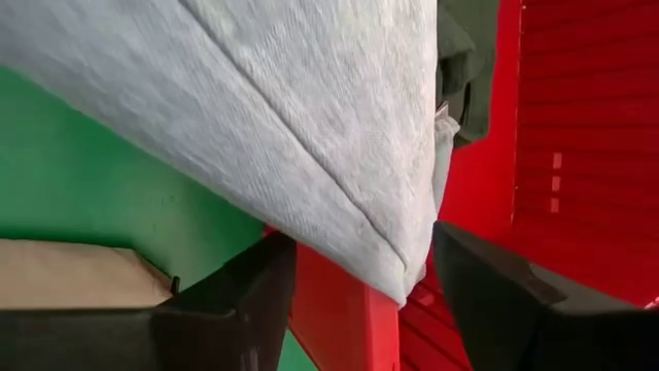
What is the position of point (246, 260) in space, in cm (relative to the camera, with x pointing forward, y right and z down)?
(7.6, -1.9, 1.7)

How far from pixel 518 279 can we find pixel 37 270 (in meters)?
0.269

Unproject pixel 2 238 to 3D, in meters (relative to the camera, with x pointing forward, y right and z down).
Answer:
(0.215, -0.213, 0.034)

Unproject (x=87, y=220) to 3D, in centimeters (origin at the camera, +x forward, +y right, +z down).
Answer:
(23.9, -17.6, 2.4)

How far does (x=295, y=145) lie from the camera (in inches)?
2.91

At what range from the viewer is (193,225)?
28.3 centimetres

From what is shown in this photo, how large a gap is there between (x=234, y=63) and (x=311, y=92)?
1.7 centimetres

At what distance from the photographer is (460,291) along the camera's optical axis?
86 millimetres

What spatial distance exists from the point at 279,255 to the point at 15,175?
23.3cm

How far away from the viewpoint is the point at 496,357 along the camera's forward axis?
0.234 ft

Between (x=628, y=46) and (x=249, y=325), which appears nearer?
(x=249, y=325)

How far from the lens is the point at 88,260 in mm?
230

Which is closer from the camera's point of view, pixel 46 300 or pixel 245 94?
pixel 245 94

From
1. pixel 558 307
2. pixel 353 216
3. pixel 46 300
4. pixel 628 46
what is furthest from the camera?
pixel 628 46

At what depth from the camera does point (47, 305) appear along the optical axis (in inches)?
8.25

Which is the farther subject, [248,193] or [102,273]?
[102,273]

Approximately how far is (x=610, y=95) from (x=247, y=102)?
0.393m

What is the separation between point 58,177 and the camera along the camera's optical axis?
8.88 inches

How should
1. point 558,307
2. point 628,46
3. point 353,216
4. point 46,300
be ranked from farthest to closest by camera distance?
point 628,46, point 46,300, point 353,216, point 558,307

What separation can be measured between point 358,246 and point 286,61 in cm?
5.0

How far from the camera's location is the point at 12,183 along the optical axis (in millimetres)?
213

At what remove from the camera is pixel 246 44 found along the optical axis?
0.063m
